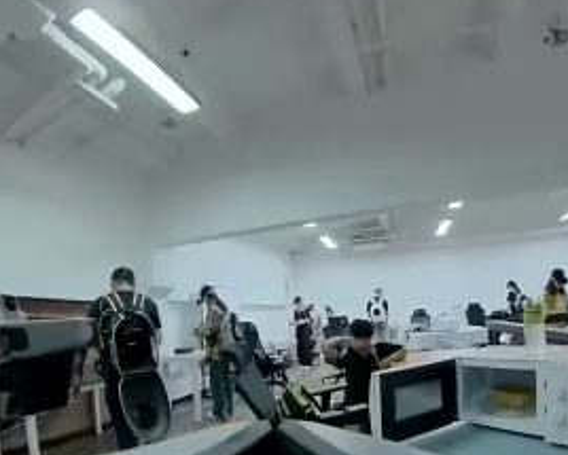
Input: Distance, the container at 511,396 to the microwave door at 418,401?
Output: 0.39 metres
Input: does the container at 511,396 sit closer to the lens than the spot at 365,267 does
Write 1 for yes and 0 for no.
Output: 1
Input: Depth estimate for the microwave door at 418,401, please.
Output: 0.97 metres
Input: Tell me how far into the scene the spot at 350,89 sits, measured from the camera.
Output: 3.30 metres
